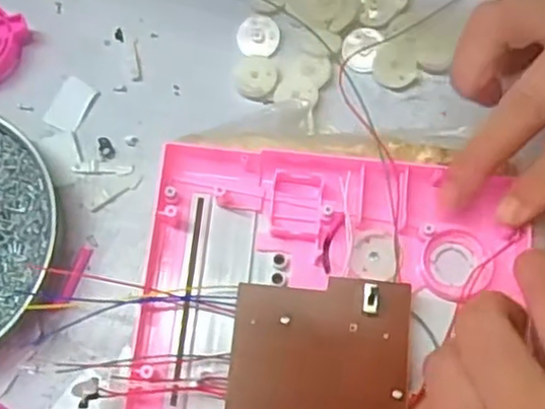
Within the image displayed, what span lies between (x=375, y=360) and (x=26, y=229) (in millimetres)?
181

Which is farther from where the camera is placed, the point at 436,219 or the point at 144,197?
the point at 144,197

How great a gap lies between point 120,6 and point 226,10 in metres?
0.060

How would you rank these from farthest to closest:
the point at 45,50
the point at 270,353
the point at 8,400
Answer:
1. the point at 45,50
2. the point at 8,400
3. the point at 270,353

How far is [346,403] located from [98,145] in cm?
18.5

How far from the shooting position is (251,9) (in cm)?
38.4

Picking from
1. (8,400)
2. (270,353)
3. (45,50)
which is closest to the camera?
(270,353)

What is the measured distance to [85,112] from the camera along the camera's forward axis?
37.4cm

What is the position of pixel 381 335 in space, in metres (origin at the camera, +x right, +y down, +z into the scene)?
(0.045, 0.054, 0.290)

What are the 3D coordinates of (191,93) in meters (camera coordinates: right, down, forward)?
(-0.044, -0.059, 0.375)

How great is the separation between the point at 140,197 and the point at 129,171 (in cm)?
1.6

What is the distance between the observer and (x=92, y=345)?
1.108 ft

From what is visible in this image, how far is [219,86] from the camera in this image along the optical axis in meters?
0.375

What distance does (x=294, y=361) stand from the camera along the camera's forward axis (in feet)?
0.946

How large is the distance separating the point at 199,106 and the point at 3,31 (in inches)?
4.52

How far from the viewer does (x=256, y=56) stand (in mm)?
373

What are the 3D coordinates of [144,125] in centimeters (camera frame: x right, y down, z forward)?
(-6.8, -4.2, 37.0)

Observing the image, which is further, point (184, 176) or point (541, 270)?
point (184, 176)

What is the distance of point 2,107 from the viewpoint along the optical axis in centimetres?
37.8

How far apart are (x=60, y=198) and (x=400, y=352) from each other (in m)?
0.188

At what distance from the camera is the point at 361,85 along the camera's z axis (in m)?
0.372

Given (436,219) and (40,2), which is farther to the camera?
(40,2)

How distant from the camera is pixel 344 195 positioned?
31.6cm
